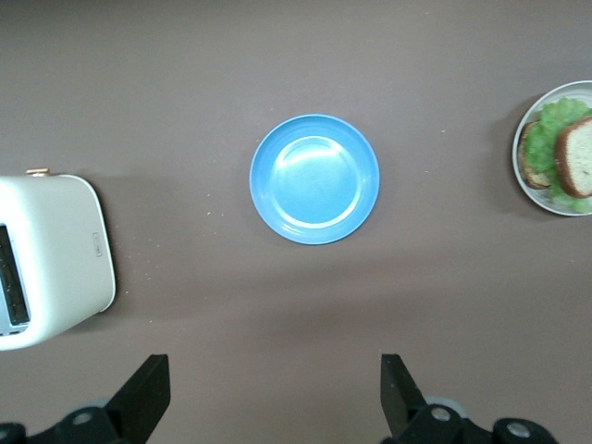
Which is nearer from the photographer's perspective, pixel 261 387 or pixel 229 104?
pixel 229 104

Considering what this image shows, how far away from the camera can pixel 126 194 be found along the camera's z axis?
58.7 centimetres

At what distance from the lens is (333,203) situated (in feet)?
1.862

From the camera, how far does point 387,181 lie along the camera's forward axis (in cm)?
56.8

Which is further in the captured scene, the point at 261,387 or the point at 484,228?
the point at 261,387

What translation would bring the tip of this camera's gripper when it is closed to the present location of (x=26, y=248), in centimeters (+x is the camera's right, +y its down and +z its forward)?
(-32.5, -3.5, 27.2)

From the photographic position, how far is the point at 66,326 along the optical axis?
48.8 centimetres

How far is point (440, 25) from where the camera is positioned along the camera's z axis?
1.766 feet

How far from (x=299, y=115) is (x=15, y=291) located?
18.04 inches

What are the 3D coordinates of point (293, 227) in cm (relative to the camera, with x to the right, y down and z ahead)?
(-0.8, 0.2, 57.1)

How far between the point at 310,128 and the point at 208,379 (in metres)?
0.458

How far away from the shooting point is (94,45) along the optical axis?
22.06 inches

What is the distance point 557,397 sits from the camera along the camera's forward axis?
599 mm

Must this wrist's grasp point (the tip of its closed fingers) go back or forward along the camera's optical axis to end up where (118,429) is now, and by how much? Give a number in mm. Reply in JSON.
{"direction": "back", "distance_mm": 54}

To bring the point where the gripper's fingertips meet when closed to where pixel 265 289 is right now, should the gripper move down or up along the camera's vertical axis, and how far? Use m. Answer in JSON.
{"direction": "down", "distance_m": 0.044}

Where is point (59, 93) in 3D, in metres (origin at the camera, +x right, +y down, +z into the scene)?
(-0.385, -0.212, 0.571)

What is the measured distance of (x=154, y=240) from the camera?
595mm

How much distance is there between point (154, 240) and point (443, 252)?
476 millimetres

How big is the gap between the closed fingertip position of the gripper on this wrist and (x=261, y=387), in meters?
0.506

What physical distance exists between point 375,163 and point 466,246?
204 mm

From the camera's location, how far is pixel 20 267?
438 millimetres

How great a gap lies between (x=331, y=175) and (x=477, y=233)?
9.97 inches

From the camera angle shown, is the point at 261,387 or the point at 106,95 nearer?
the point at 106,95

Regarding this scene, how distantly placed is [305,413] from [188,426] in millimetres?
212

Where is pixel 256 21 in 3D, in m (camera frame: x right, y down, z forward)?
(-0.065, -0.314, 0.547)
